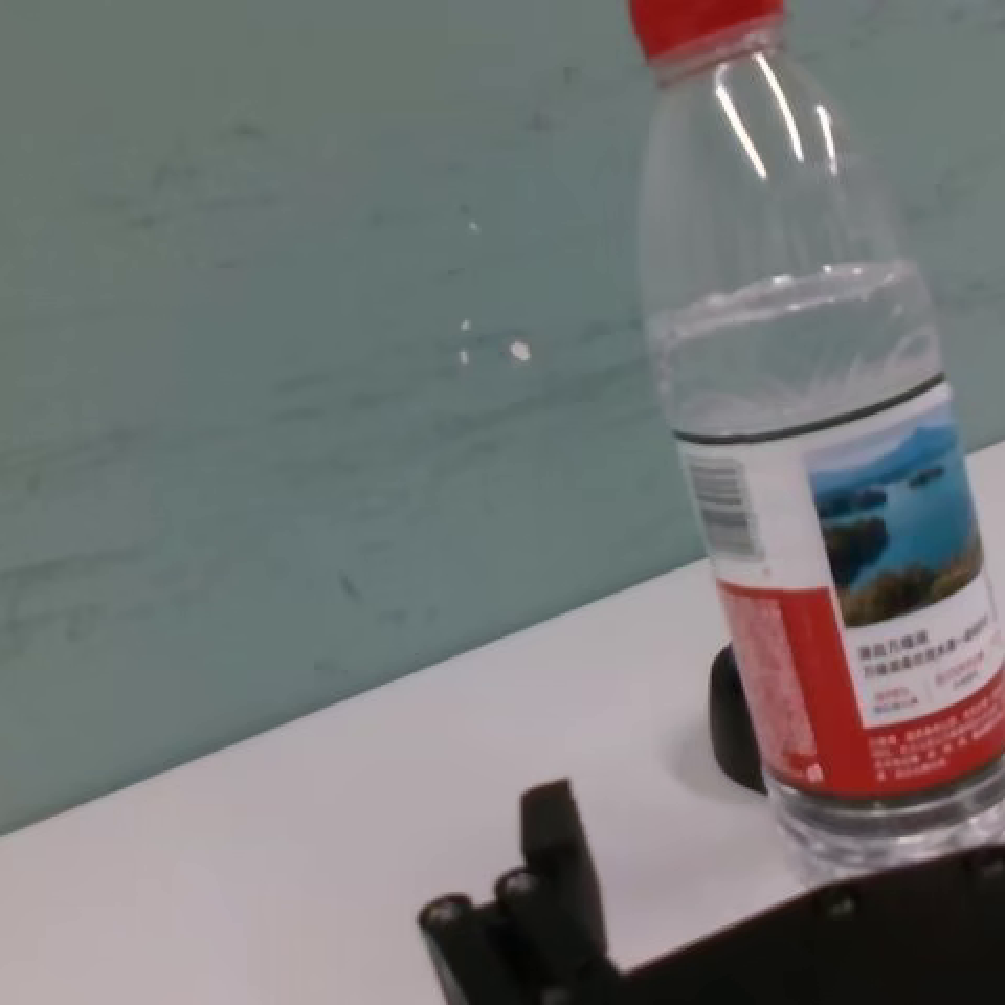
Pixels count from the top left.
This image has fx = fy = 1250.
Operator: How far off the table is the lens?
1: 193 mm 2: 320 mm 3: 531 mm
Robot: 1
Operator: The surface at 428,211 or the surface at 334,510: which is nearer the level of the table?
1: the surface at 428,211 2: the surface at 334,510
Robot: 2
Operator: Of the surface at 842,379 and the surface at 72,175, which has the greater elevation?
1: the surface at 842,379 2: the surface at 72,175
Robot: 2
